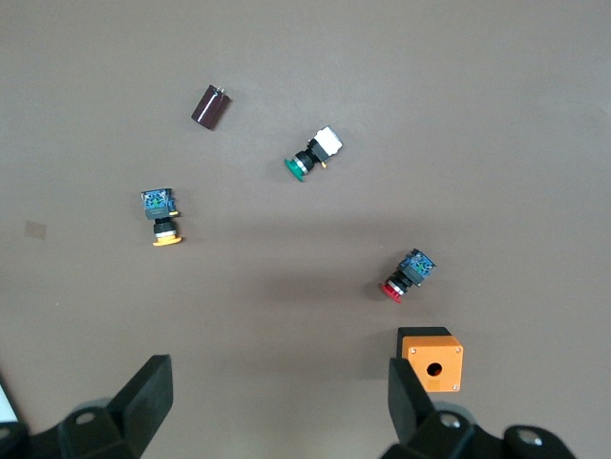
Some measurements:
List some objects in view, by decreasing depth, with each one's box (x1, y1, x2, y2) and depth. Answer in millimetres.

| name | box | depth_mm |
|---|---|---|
| orange box | [397, 327, 464, 392] | 517 |
| dark brown cylindrical capacitor | [191, 85, 231, 130] | 486 |

